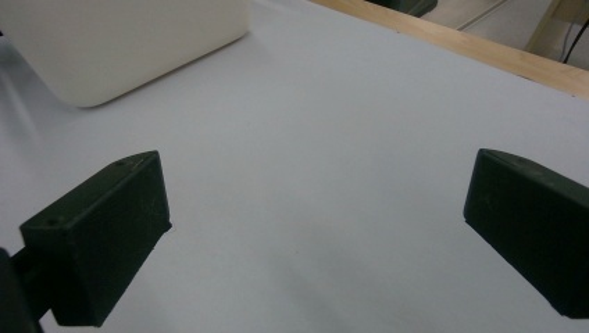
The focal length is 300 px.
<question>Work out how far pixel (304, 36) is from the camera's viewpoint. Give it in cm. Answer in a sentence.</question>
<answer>Pixel (304, 36) is at a depth of 40.1 cm.</answer>
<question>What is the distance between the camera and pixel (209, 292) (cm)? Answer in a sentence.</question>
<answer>The z-distance from the camera to pixel (209, 292) is 18.6 cm.</answer>
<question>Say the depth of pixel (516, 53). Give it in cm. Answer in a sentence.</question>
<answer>Seen from the camera, pixel (516, 53) lies at a depth of 38.6 cm.</answer>
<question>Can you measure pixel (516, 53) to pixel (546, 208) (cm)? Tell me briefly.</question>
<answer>Straight-line distance, pixel (516, 53) to pixel (546, 208): 42.2 cm.</answer>
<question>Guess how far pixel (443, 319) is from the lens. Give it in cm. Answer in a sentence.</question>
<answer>The distance from the camera to pixel (443, 319) comes out to 16.8 cm.</answer>
